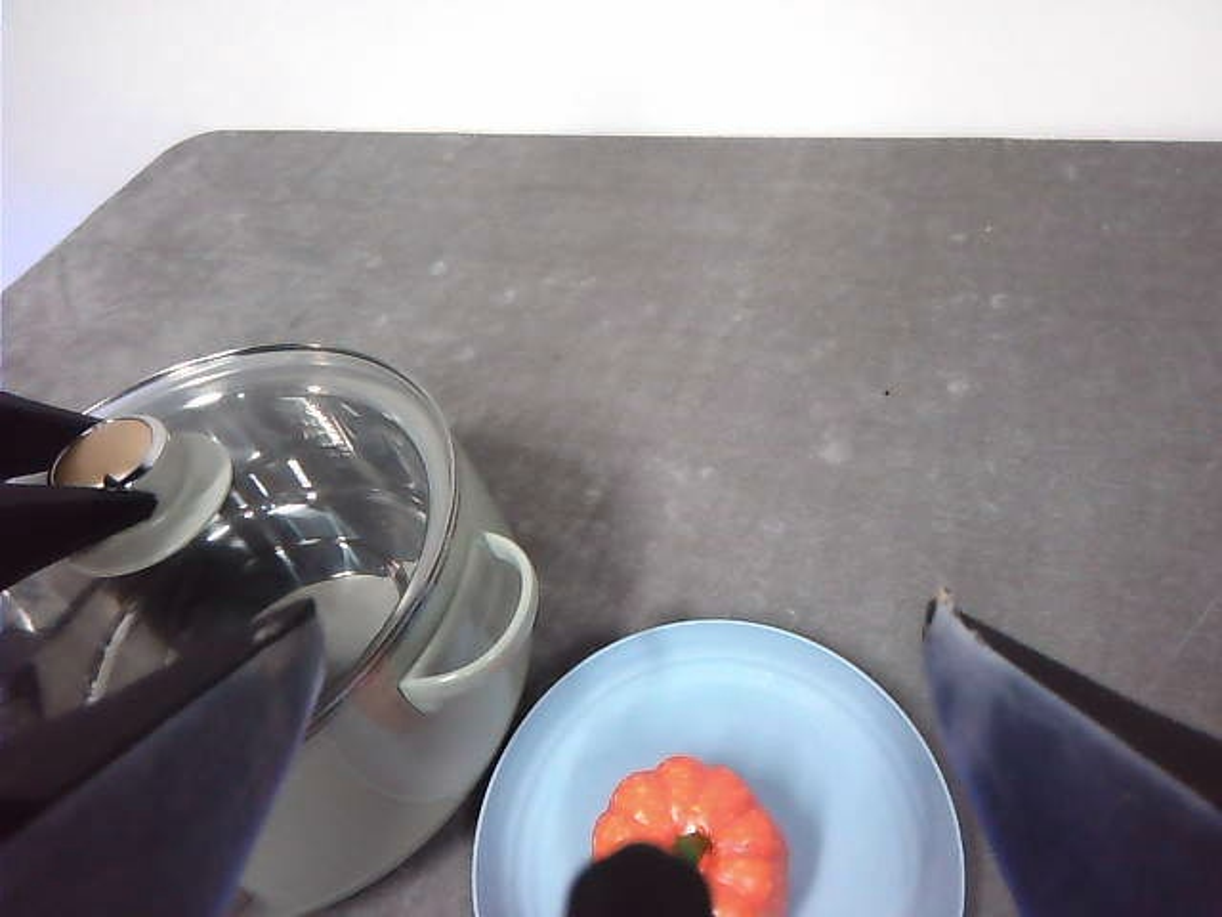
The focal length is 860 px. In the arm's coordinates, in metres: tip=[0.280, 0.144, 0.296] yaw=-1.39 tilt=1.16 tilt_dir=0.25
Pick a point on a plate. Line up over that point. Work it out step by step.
Plate: pixel (842, 765)
Spot straight below the gripper: (688, 885)
Gap right in the picture ≈ 0.061 m
Gap up in the picture ≈ 0.099 m
Picture right, in the arm's axes = (cos(yaw), sin(yaw)) = (cos(-1.39), sin(-1.39)) = (0.180, -0.984)
Picture up, in the arm's axes = (-sin(yaw), cos(yaw)) = (0.984, 0.180)
Move = gap right × picture right + gap up × picture up = 0.061 × (0.180, -0.984) + 0.099 × (0.984, 0.180) = (0.108, -0.042) m
Goal = tip + move = (0.280, 0.144) + (0.108, -0.042) = (0.388, 0.102) m
Distance to move = √(0.108² + (-0.042)²) = 0.116 m
Lined up before moving (within 0.02 m)? 0.116 ≥ 0.02, so no
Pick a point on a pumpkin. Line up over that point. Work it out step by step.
Pumpkin: pixel (692, 837)
Spot straight below the gripper: (688, 885)
Gap right in the picture ≈ -0.005 m
Gap up in the picture ≈ 0.052 m
Picture right, in the arm's axes = (cos(yaw), sin(yaw)) = (cos(-1.39), sin(-1.39)) = (0.180, -0.984)
Picture up, in the arm's axes = (-sin(yaw), cos(yaw)) = (0.984, 0.180)
Move = gap right × picture right + gap up × picture up = -0.005 × (0.180, -0.984) + 0.052 × (0.984, 0.180) = (0.050, 0.014) m
Goal = tip + move = (0.280, 0.144) + (0.050, 0.014) = (0.330, 0.158) m
Distance to move = √(0.050² + 0.014²) = 0.052 m
Lined up before moving (within 0.02 m)? 0.052 ≥ 0.02, so no
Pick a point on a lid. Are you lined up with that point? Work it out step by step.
Lid: pixel (306, 480)
Spot straight below the gripper: (688, 885)
Gap right in the picture ≈ -0.196 m
Gap up in the picture ≈ 0.234 m
Picture right, in the arm's axes = (cos(yaw), sin(yaw)) = (cos(-1.39), sin(-1.39)) = (0.180, -0.984)
Picture up, in the arm's axes = (-sin(yaw), cos(yaw)) = (0.984, 0.180)
Move = gap right × picture right + gap up × picture up = -0.196 × (0.180, -0.984) + 0.234 × (0.984, 0.180) = (0.195, 0.235) m
Goal = tip + move = (0.280, 0.144) + (0.195, 0.235) = (0.475, 0.379) m
Distance to move = √(0.195² + 0.235²) = 0.305 m
Lined up (within 0.02 m)? 0.305 ≥ 0.02, so no
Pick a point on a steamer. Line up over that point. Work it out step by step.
Steamer: pixel (382, 726)
Spot straight below the gripper: (688, 885)
Gap right in the picture ≈ -0.113 m
Gap up in the picture ≈ 0.078 m
Picture right, in the arm's axes = (cos(yaw), sin(yaw)) = (cos(-1.39), sin(-1.39)) = (0.180, -0.984)
Picture up, in the arm's axes = (-sin(yaw), cos(yaw)) = (0.984, 0.180)
Move = gap right × picture right + gap up × picture up = -0.113 × (0.180, -0.984) + 0.078 × (0.984, 0.180) = (0.056, 0.125) m
Goal = tip + move = (0.280, 0.144) + (0.056, 0.125) = (0.336, 0.269) m
Distance to move = √(0.056² + 0.125²) = 0.137 m
Lined up before moving (within 0.02 m)? 0.137 ≥ 0.02, so no
